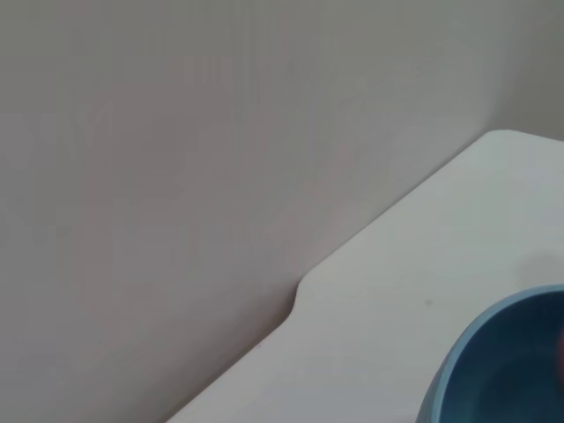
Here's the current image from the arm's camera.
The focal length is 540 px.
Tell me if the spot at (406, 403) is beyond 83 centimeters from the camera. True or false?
False.
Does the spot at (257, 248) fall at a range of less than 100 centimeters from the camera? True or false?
True.
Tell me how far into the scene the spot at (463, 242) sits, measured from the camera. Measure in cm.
48.8 centimeters.
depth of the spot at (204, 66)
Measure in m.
0.308 meters.
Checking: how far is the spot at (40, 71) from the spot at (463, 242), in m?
0.380 meters.
